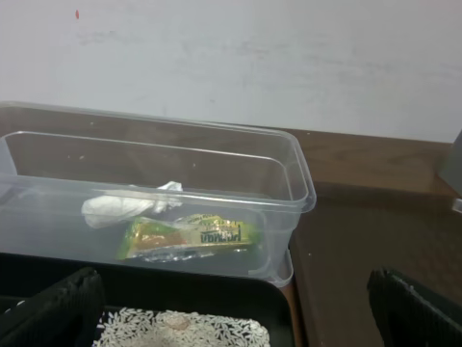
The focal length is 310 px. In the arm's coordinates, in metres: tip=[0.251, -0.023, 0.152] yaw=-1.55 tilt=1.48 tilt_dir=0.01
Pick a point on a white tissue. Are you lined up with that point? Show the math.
White tissue: pixel (108, 210)
Spot straight below the gripper: below the image
Offset right in the image ≈ -0.089 m
Offset up in the image ≈ 0.135 m
Image right, in the arm's axes = (cos(yaw), sin(yaw)) = (cos(-1.55), sin(-1.55)) = (0.021, -1.000)
Image up, in the arm's axes = (-sin(yaw), cos(yaw)) = (1.000, 0.021)
Move = offset right × image right + offset up × image up = -0.089 × (0.021, -1.000) + 0.135 × (1.000, 0.021) = (0.133, 0.092) m
Goal = tip + move = (0.251, -0.023) + (0.133, 0.092) = (0.384, 0.069) m
Distance to move = √(0.133² + 0.092²) = 0.162 m
Lined up (within 0.02 m)? 0.162 ≥ 0.02, so no
